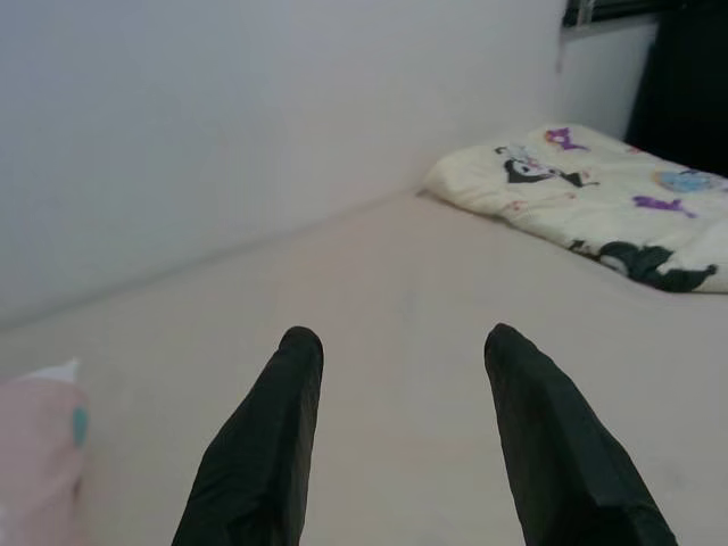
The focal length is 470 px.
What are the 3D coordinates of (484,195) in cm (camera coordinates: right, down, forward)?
(24.7, -16.5, 98.6)

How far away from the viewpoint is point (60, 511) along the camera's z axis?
0.40m

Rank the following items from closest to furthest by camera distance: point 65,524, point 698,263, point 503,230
point 65,524 → point 698,263 → point 503,230

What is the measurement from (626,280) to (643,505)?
84.7cm

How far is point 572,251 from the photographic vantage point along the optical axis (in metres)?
0.87

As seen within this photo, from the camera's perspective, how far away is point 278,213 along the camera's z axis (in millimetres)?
912

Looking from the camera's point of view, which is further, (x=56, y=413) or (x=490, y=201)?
(x=490, y=201)

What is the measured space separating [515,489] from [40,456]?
0.48 meters

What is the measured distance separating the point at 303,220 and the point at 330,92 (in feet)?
0.83

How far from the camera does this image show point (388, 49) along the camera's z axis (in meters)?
0.91

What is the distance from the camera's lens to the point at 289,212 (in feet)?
3.04

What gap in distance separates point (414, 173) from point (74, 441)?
0.86 m

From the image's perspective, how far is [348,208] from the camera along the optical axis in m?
1.02

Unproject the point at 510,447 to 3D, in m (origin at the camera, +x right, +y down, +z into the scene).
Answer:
(0.027, 0.033, 0.088)

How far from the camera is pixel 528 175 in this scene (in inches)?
41.55

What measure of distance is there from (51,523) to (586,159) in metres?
1.24

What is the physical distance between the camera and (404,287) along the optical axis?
787 mm

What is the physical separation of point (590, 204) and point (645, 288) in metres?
0.22

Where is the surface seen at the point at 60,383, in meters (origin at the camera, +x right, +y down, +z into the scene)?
(-0.324, 0.117, 0.487)

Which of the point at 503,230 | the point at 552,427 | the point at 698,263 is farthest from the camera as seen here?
the point at 503,230

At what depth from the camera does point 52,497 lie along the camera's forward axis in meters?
0.40

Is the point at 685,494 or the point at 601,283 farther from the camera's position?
the point at 601,283

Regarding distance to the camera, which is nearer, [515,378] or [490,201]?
[515,378]
